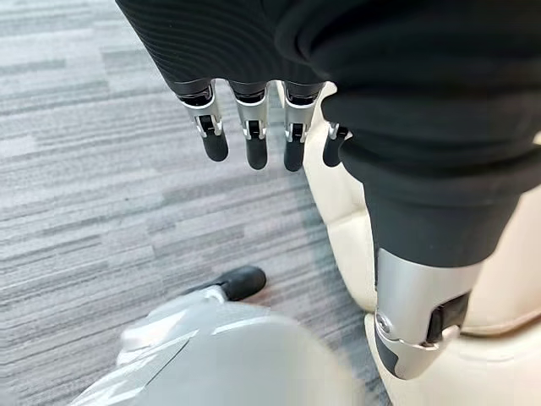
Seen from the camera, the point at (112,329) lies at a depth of 20.8 inches.
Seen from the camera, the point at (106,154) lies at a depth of 23.3 inches.
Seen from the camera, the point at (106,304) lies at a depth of 21.0 inches.
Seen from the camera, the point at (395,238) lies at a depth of 2.6 inches.
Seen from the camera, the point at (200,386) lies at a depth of 4.1 inches.
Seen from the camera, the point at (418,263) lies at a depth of 2.5 inches.
